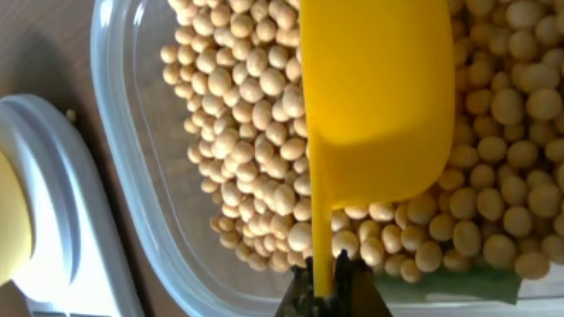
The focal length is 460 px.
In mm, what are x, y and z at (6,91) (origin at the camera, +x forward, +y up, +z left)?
(391, 56, 225)

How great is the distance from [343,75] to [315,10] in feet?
0.047

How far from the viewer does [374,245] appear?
11.1 centimetres

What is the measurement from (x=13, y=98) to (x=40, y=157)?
0.213 ft

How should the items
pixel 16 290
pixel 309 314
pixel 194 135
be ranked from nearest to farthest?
pixel 309 314, pixel 194 135, pixel 16 290

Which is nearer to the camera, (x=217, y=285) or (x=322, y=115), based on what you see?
(x=322, y=115)

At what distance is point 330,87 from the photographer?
0.091 m

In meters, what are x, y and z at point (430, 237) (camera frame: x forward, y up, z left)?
(0.105, -0.018, -0.035)

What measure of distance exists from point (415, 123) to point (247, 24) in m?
0.061

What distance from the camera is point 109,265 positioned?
30.0 cm

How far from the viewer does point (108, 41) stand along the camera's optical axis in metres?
0.144

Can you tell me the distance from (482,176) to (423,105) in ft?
0.076

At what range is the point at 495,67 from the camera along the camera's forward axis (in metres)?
0.100

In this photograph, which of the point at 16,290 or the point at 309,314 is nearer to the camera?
the point at 309,314

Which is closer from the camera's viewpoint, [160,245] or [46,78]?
[160,245]

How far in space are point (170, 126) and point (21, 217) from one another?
0.196 meters

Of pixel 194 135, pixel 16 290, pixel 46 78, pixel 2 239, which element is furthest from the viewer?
pixel 16 290

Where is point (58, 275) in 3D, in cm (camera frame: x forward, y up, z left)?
(31.1, -7.5, 14.3)

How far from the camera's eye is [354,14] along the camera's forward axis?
3.54 inches

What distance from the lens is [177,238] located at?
0.498ft

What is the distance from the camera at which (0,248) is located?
0.291 m

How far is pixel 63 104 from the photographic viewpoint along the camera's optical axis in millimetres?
332

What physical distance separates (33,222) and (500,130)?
298mm
